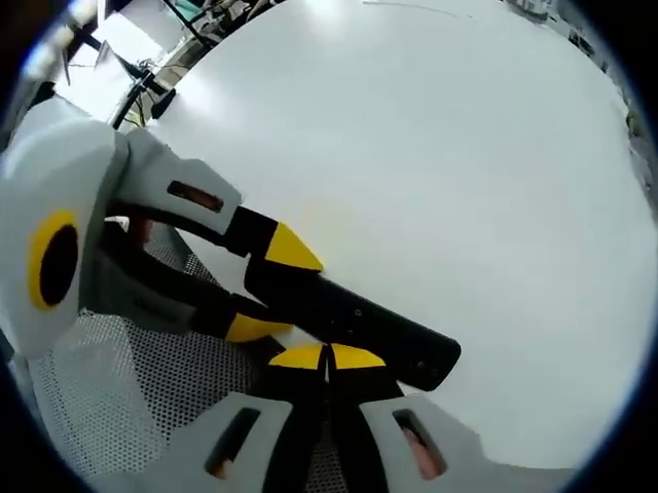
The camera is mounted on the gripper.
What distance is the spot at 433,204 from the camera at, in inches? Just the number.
5.3

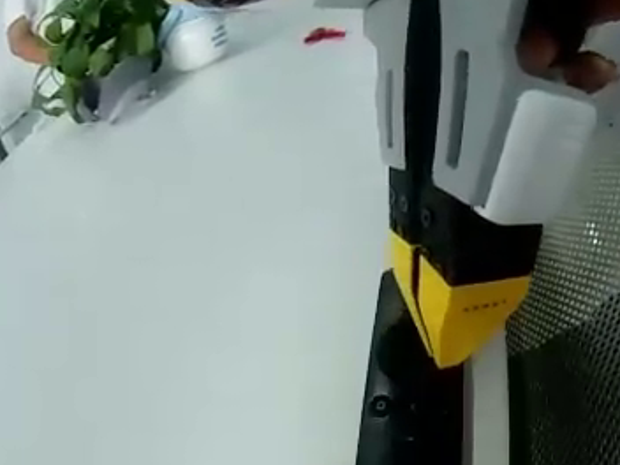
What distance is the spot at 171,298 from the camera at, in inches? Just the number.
8.1

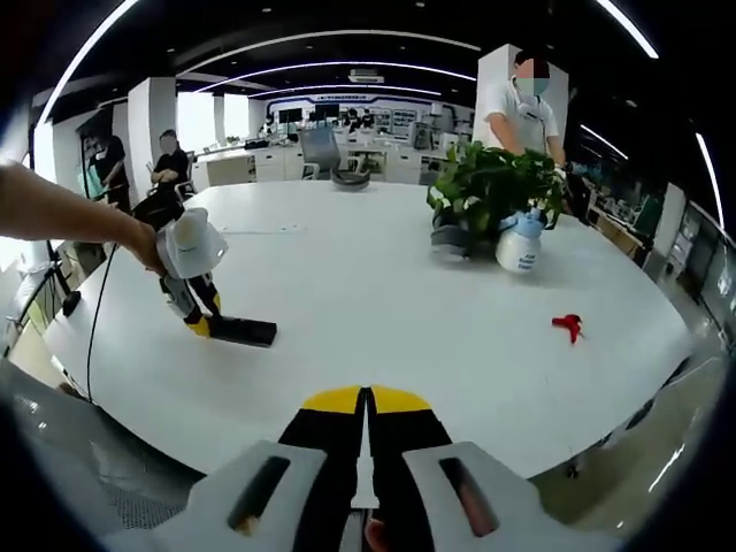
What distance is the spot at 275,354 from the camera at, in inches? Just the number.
12.1

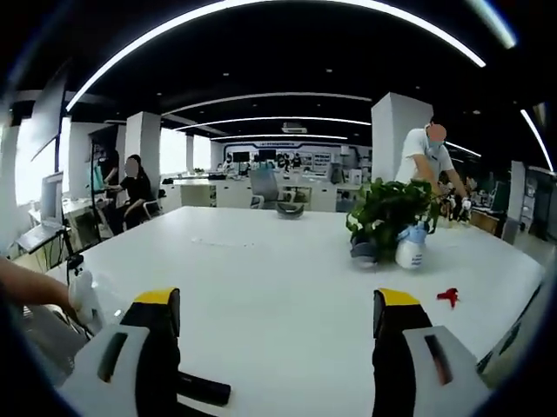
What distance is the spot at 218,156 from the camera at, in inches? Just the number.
242.7

